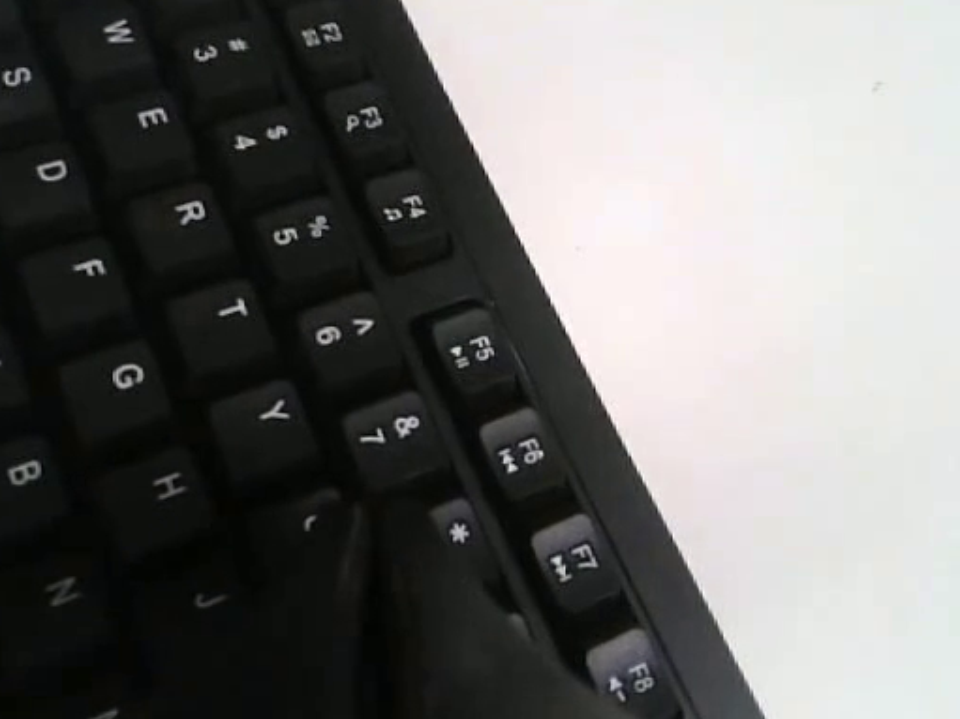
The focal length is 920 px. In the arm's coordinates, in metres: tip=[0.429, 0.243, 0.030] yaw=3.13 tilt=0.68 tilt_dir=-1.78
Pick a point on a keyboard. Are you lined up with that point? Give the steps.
Keyboard: pixel (147, 278)
Where the gripper would land if it went straight down: (347, 622)
Offset right in the picture: about -0.035 m
Offset up in the picture: about 0.053 m
Picture right, in the arm's axes = (cos(yaw), sin(yaw)) = (cos(3.13), sin(3.13)) = (-1.000, 0.012)
Picture up, in the arm's axes = (-sin(yaw), cos(yaw)) = (-0.012, -1.000)
Move = offset right * picture right + offset up * picture up = -0.035 * (-1.000, 0.012) + 0.053 * (-0.012, -1.000) = (0.034, -0.053) m
Goal = tip + move = (0.429, 0.243) + (0.034, -0.053) = (0.463, 0.190) m
Distance to move = sqrt(0.034^2 + (-0.053)^2) = 0.063 m
Lined up (within 0.02 m)? 0.063 >= 0.02, so no
